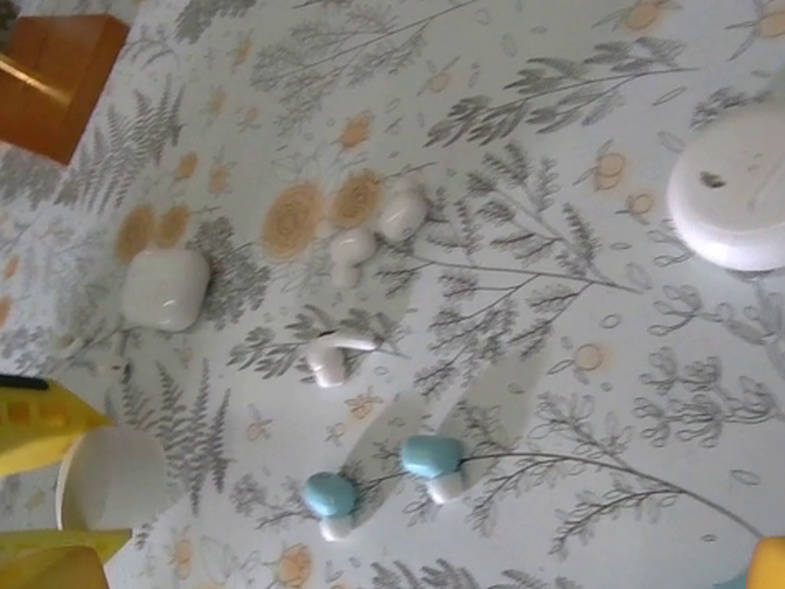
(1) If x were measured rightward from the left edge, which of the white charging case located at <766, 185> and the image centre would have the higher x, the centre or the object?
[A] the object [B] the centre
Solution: [A]
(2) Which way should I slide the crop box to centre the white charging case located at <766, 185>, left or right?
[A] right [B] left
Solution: [A]
